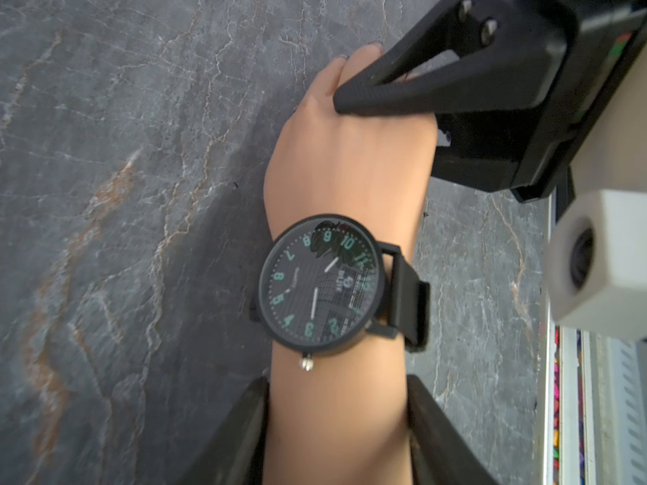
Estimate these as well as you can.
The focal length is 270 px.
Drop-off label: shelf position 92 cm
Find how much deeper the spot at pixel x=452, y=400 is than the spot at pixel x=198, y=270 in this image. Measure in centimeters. Looks like 3.5 cm.
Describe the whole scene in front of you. A mannequin-like hand and forearm wearing a black watch with green numerals lies over a dark grey, veined stone-like surface. A black gripper-like tool reaches in from the upper right and touches the back of the hand, with white equipment beside it. Two dark, blurry fingers show at the bottom edge of the view.
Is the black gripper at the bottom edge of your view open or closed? It's open.
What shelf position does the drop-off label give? The label gives a shelf position of 92 cm.
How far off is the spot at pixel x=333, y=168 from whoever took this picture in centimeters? Depth: 11.5 cm.
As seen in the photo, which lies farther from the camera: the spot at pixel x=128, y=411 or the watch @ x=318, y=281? I think the spot at pixel x=128, y=411.
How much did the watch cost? Can't tell from the photo.
